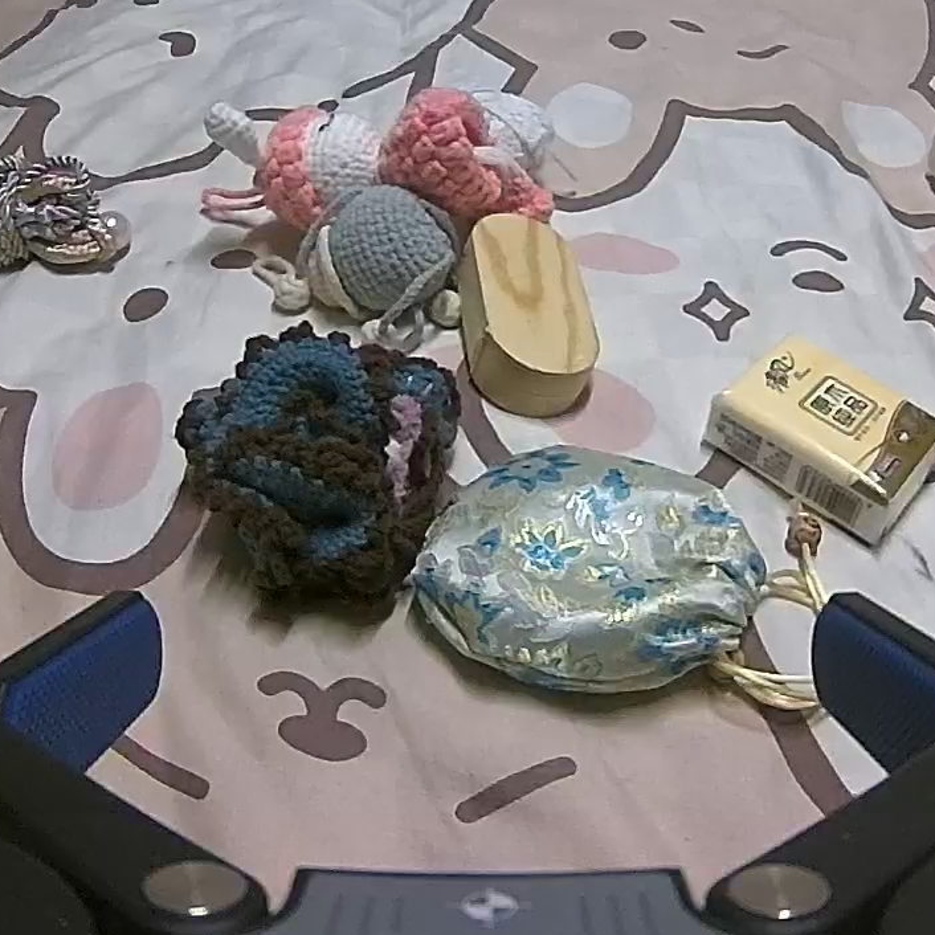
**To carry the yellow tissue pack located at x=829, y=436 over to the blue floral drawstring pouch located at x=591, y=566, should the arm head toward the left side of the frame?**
Yes.

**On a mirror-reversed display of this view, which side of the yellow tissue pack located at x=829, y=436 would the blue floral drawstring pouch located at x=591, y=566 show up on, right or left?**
Right.

